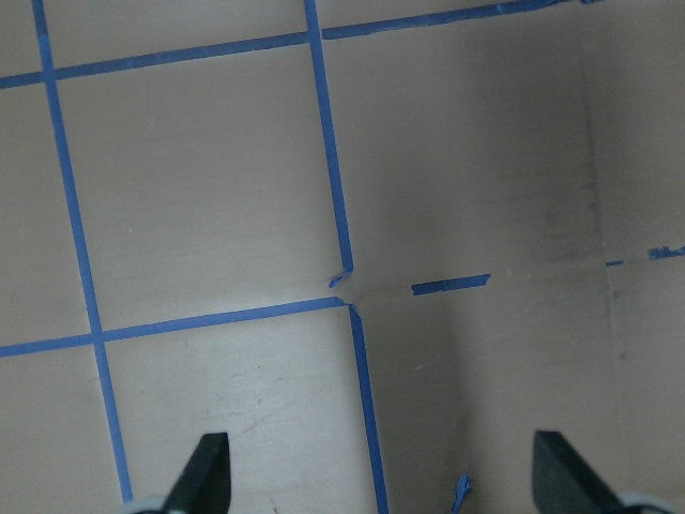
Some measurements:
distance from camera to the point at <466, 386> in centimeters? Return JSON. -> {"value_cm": 47.6}
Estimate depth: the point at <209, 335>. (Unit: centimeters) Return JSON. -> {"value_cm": 47.1}
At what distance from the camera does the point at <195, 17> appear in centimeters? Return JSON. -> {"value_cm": 45.0}
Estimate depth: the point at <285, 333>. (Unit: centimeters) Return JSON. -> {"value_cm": 47.2}
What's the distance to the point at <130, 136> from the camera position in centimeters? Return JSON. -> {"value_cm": 45.7}
